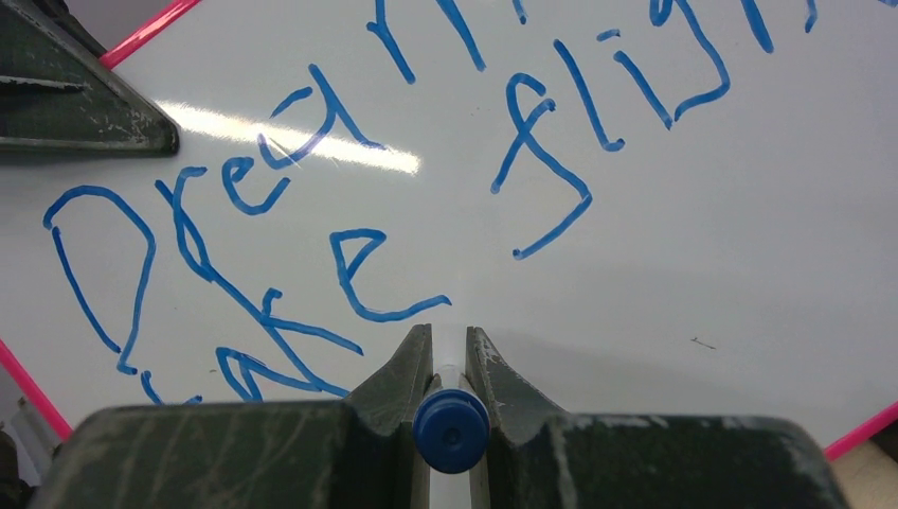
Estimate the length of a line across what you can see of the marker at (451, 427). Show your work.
Real span ≈ 1.4 cm
Endpoints: (432, 467), (471, 388)
Apparent span = √((471 - 432)² + (467 - 388)²) = 88 px
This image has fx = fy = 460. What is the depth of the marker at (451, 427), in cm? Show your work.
Depth = focal length · real span / apparent span = 460 · 1.4 / 88 = 7.3 cm
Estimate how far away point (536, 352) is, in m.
0.182
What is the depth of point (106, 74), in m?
0.170
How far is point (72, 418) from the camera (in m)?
0.191
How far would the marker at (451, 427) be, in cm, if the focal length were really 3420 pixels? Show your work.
Depth = focal length · real span / apparent span = 3420 · 1.4 / 88 = 54.4 cm
